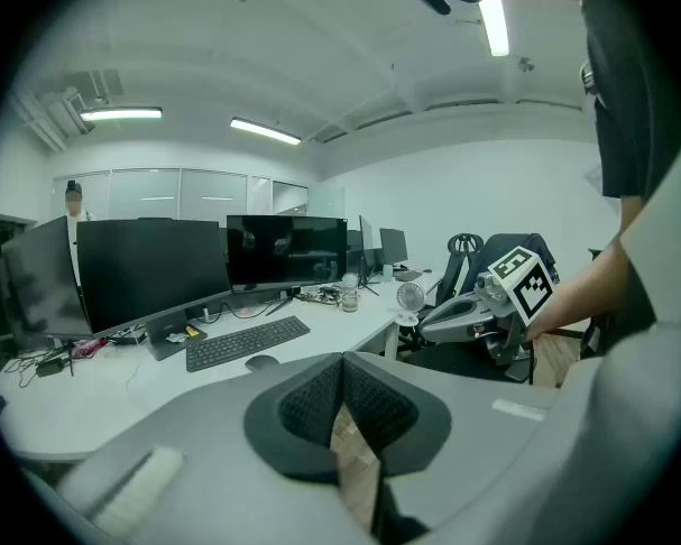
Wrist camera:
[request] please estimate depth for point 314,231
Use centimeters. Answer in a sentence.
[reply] In camera coordinates, point 314,231 has a depth of 85.6 cm.
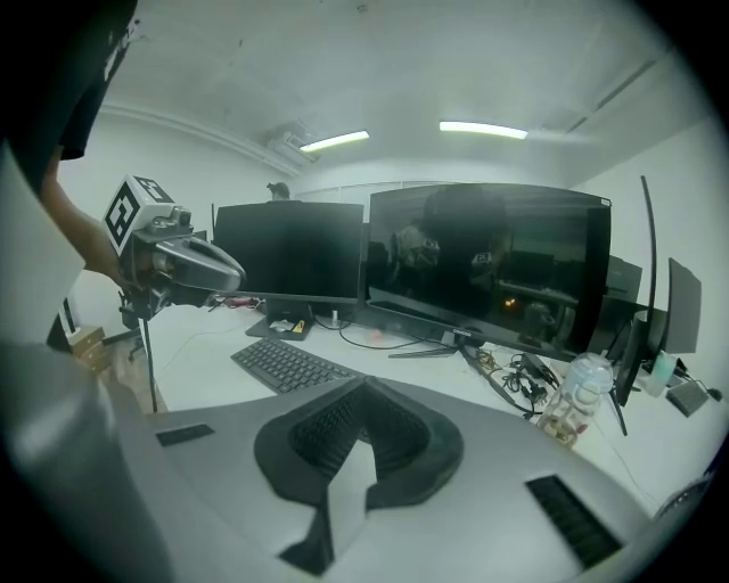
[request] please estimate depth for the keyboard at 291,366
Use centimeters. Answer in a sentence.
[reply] In camera coordinates, the keyboard at 291,366 has a depth of 35.6 cm.
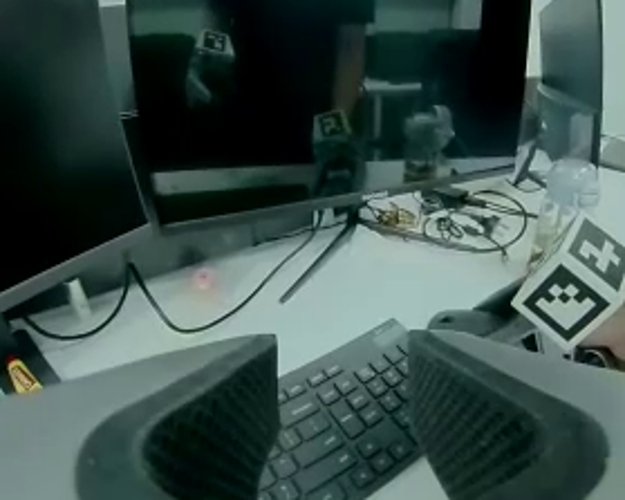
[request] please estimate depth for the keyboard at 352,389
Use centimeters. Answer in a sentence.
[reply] In camera coordinates, the keyboard at 352,389 has a depth of 32.2 cm.
